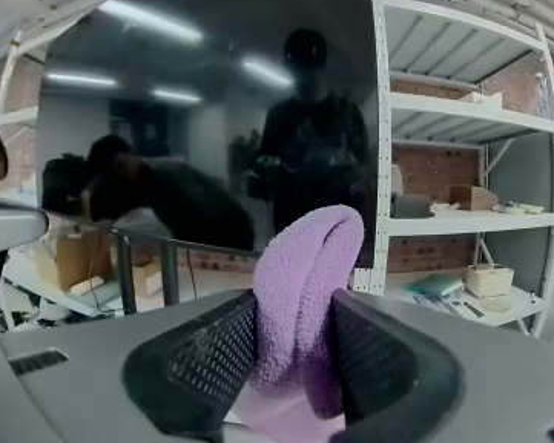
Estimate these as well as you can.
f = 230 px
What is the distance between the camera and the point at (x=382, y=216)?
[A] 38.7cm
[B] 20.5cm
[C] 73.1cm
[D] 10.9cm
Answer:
C
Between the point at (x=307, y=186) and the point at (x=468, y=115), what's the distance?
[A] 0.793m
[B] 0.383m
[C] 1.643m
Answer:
A
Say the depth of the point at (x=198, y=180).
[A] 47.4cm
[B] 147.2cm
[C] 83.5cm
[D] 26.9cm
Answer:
A
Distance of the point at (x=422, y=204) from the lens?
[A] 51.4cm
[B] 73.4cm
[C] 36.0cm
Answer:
B
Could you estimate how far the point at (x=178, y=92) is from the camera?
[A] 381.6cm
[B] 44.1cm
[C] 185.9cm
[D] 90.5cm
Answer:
B
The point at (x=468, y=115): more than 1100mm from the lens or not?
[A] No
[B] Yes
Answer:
A
